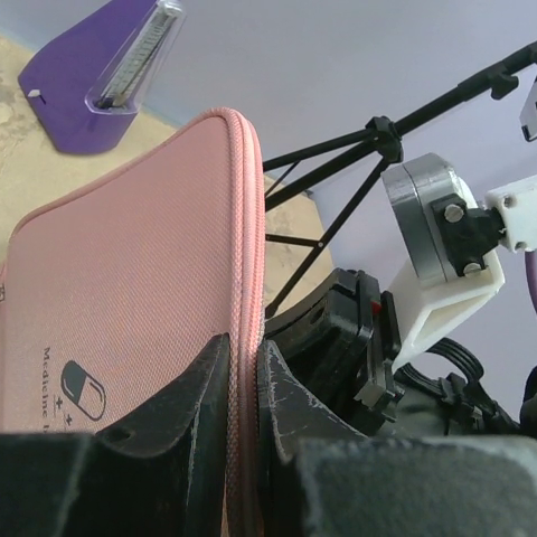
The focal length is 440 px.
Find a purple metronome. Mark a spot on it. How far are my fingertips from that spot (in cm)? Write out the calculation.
Where the fingertips would meet: pixel (243, 344), depth ≈ 14.8 cm
Purple metronome: pixel (99, 78), depth ≈ 45.3 cm
Ahead = object depth − fingertip depth = 45.3 − 14.8 = 30.5 cm
Right of the fingertips ≈ -16.9 cm
Down from the fingertips ≈ -22.7 cm
Straight-line distance = √(ahead² + right² + down²) = √(30.5² + (-16.9)² + (-22.7)²) = 41.6 cm
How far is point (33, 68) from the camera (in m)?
0.478
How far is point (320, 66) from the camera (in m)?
0.707
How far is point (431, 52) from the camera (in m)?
0.728
